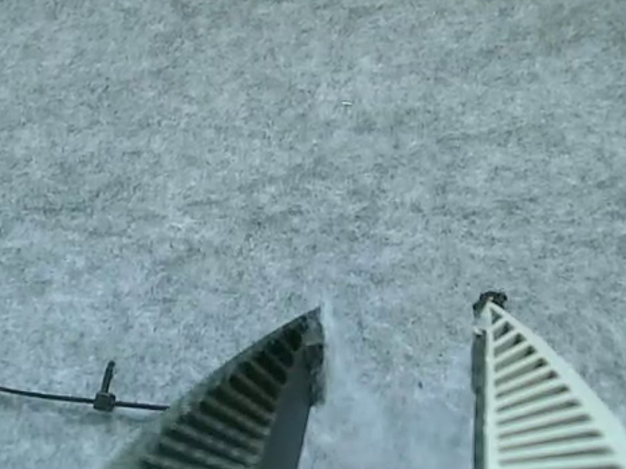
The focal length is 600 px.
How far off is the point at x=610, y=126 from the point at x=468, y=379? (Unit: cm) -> 8.8
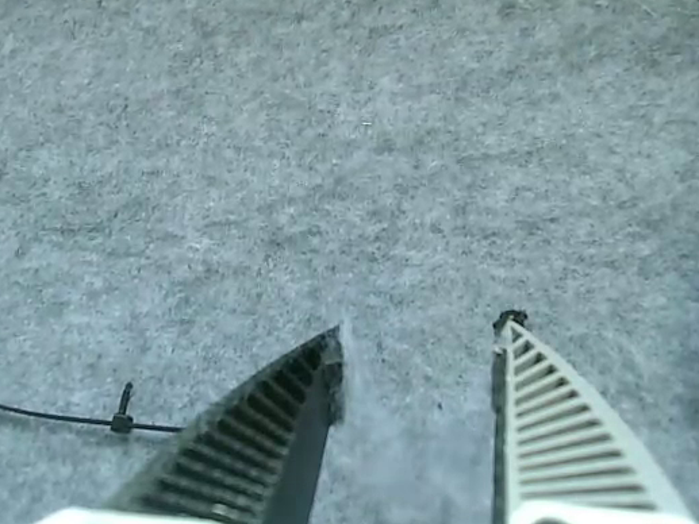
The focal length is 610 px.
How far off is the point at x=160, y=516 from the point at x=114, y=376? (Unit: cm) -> 11.1
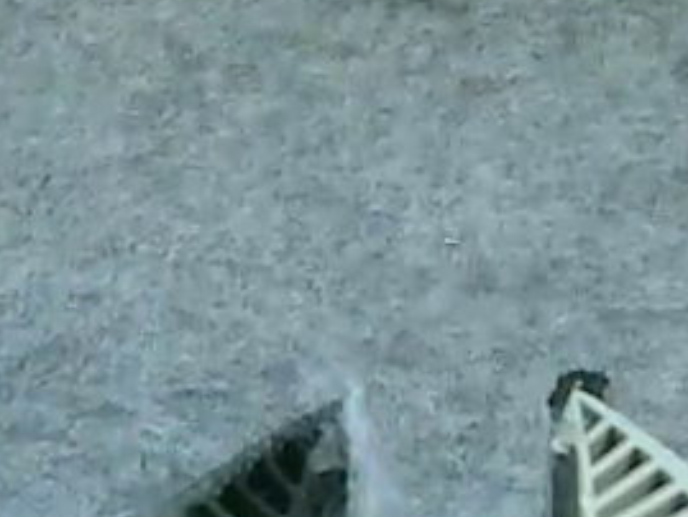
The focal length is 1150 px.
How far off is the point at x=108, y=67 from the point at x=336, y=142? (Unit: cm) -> 5.6
